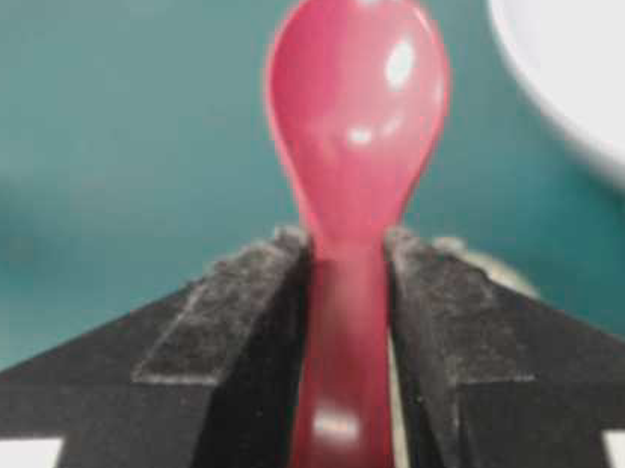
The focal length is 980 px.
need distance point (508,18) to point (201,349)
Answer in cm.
I'd say 20.7 cm.
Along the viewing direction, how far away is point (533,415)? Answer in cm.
Point (533,415) sits about 7.9 cm away.
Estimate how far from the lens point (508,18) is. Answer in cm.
Looks like 28.1 cm.
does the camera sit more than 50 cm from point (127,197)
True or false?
false
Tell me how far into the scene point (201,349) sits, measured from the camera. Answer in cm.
It's about 10.0 cm away.
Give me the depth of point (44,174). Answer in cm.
It's 36.0 cm away.
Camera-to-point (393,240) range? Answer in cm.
Point (393,240) sits about 14.6 cm away.
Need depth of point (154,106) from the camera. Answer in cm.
Estimated at 37.2 cm.
